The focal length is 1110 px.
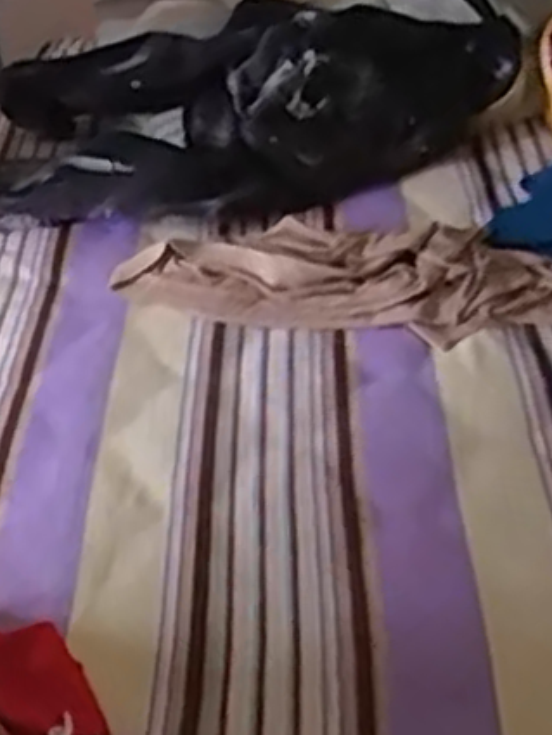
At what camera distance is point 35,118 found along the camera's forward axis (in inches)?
47.18

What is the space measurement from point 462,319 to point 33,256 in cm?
38.9

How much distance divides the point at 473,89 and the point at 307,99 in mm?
185

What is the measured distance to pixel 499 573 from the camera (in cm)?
72.2

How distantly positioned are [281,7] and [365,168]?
21.4 cm

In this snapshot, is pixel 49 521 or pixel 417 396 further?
pixel 417 396

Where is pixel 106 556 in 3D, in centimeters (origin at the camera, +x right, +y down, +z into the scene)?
(-11.0, 12.3, 71.0)

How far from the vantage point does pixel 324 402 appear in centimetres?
83.8

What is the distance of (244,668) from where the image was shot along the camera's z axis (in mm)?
643

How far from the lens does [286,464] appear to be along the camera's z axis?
30.84 inches

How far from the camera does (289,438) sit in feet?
2.63

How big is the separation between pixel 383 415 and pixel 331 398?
41mm

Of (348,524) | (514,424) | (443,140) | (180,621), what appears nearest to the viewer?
(180,621)

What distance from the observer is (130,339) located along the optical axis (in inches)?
36.12

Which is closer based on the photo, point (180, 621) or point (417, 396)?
point (180, 621)

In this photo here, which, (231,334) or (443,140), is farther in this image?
(443,140)

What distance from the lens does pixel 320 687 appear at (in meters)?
0.63

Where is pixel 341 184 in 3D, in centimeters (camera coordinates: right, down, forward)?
(5.7, -16.6, 104.9)

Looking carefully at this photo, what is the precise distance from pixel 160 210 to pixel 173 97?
0.15m

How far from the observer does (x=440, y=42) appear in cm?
115.7

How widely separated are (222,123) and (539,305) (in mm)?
352

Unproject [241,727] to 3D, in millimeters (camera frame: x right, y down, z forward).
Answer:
(-19, 200, 609)

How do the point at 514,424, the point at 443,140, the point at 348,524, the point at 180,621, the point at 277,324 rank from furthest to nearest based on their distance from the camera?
the point at 443,140
the point at 277,324
the point at 514,424
the point at 348,524
the point at 180,621
